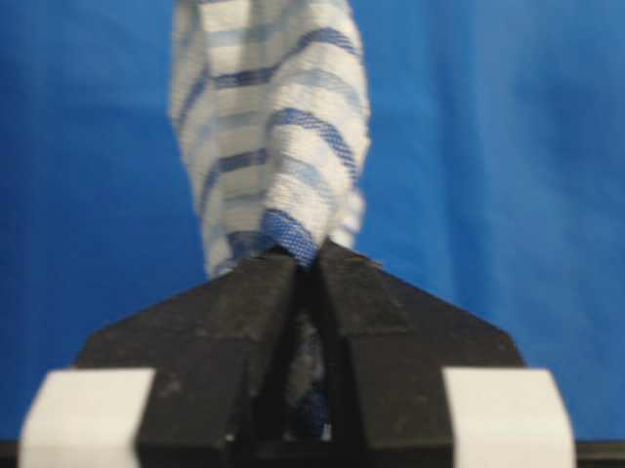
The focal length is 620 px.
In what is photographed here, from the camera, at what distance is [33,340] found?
16.14 inches

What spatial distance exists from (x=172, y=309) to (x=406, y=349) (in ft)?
0.127

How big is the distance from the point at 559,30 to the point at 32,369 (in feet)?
1.444

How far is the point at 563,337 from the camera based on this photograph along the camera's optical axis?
40.3 centimetres

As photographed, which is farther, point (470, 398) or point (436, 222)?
point (436, 222)

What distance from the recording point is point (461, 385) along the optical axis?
0.077 m

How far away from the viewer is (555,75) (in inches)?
17.63

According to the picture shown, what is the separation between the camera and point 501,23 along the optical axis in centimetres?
45.9

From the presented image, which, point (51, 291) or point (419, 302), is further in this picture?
point (51, 291)

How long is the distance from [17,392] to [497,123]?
373mm

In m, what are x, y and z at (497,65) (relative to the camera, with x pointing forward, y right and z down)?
(0.451, 0.142, -0.119)

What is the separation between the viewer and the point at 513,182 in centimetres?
42.9

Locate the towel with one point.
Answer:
(272,127)

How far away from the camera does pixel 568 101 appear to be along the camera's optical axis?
44.2 cm

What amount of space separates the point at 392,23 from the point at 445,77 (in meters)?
0.058

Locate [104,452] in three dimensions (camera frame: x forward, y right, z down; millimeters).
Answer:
(68, -22, 25)

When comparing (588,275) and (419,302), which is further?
(588,275)

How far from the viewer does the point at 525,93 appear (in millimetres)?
445
